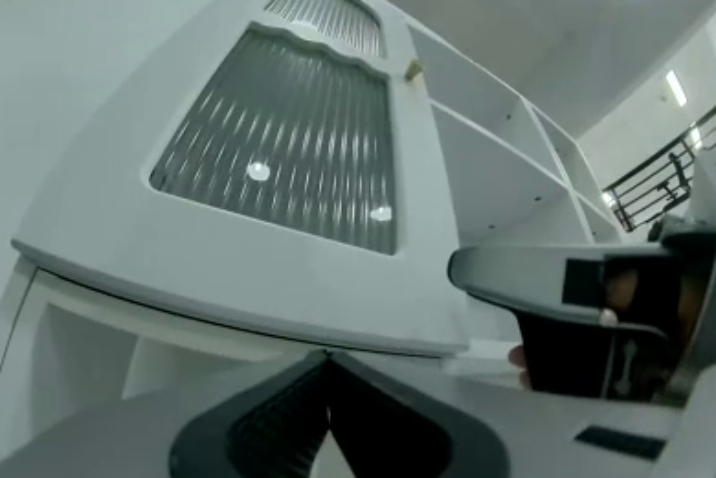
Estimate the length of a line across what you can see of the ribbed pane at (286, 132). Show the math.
Real size ~ 17.0 cm
Edges: (194, 106), (391, 163)
Size in pixels = sqrt((391 - 194)**2 + (163 - 106)**2) = 205 px
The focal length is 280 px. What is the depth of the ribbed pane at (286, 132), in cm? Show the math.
Distance = focal length * real size / size in pixels = 280 * 17.0 / 205 = 23.2 cm
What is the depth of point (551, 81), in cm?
307.4
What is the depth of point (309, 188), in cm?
19.7
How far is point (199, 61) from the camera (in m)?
0.213
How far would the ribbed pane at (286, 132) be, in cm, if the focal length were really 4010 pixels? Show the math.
Distance = focal length * real size / size in pixels = 4010 * 17.0 / 205 = 332.5 cm
